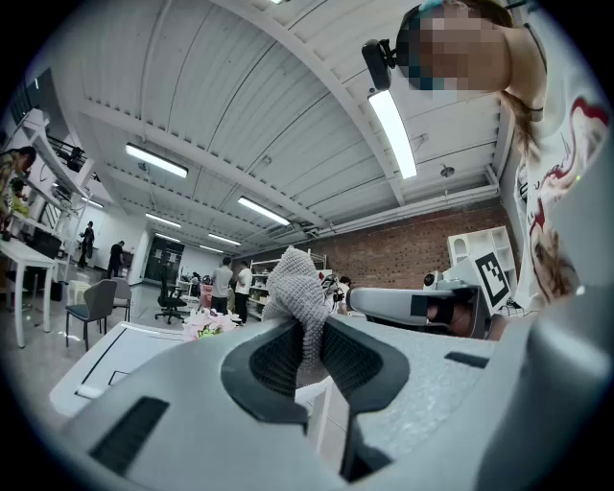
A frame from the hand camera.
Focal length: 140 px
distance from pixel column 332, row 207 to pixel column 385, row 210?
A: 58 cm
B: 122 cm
B
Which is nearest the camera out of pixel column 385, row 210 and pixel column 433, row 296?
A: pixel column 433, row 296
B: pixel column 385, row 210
A
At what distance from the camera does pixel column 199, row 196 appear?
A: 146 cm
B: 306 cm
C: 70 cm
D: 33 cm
B
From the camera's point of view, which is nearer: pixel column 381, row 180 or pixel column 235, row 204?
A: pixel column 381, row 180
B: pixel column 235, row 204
A
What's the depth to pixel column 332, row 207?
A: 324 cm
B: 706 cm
A
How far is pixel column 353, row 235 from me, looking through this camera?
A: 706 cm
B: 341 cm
B
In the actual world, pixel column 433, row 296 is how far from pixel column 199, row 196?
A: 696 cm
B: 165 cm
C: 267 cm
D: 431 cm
D
